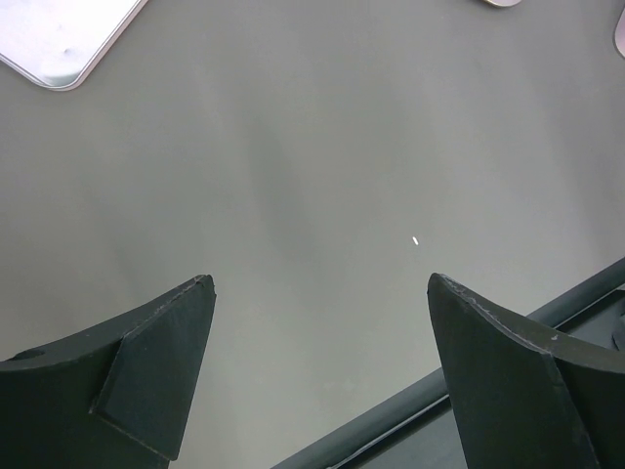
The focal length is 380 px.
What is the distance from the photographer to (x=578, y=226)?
395 millimetres

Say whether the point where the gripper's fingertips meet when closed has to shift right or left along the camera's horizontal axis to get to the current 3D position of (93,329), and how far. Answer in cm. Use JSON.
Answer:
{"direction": "left", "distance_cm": 5.5}

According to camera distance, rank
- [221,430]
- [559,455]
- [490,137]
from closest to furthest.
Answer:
[559,455], [221,430], [490,137]

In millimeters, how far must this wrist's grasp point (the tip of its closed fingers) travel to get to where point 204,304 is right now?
44

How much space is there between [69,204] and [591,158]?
1.595ft

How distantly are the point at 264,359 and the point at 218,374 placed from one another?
1.46 inches

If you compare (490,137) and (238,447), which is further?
(490,137)

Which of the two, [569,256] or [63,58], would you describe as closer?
[63,58]

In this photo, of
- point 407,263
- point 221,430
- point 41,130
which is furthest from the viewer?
point 407,263

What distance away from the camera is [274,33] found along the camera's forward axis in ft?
1.006

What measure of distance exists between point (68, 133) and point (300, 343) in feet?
0.765

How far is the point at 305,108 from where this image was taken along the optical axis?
31.4cm

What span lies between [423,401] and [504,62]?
1.092ft

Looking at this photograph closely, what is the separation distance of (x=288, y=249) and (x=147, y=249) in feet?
0.349

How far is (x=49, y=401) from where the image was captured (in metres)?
0.061

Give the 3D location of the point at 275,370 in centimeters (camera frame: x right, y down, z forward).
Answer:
(-3.4, 11.0, 30.9)

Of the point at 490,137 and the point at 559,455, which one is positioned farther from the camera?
the point at 490,137

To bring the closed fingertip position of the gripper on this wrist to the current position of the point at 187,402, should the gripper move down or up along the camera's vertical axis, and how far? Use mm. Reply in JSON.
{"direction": "down", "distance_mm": 34}

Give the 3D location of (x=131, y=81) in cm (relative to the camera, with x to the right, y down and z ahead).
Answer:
(-13.7, -11.3, 27.8)

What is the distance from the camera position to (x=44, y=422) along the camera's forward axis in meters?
0.061

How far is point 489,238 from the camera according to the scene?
36.4cm

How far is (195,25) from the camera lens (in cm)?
29.0

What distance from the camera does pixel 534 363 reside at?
0.242 feet

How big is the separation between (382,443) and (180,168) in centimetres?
29.2

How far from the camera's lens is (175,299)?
11.3 centimetres

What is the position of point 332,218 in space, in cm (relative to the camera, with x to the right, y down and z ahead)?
(1.3, -1.4, 32.1)

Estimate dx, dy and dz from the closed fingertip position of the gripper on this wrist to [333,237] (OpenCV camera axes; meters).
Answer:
(0.012, -0.017, 0.172)
